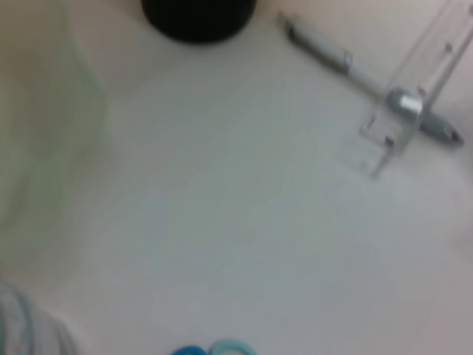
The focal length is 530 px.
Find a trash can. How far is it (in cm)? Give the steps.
Position in the image: (196, 10)
Opposite edges: (143, 10), (252, 10)
Span in pixels = 252 - 143 = 109 px
Physical span ≈ 7.1 cm
Distance = focal length · physical span / span in pixels = 530 · 7.1 / 109 = 34.5 cm
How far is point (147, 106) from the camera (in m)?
0.334
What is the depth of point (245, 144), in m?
0.329
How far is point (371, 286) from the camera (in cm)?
30.0
